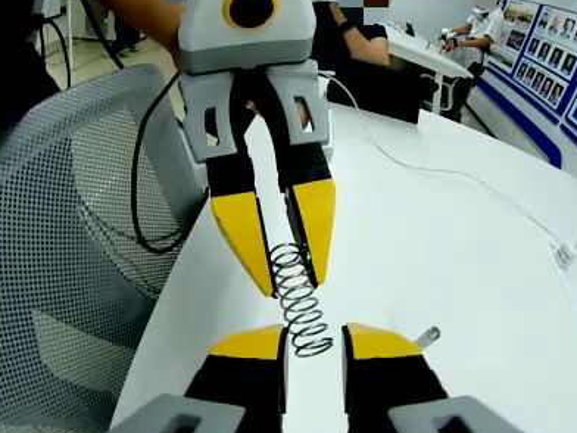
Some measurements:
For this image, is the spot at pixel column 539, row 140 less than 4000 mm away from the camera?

Yes.

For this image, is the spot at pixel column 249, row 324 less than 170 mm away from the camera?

No.

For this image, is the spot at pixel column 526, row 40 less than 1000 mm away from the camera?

No.

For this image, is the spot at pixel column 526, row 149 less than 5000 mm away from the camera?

Yes.

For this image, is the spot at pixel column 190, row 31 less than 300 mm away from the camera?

Yes.

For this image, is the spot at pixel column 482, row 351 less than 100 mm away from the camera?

No.

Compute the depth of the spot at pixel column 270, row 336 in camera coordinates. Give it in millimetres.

101 mm.

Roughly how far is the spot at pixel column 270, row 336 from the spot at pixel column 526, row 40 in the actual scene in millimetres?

4118 mm.

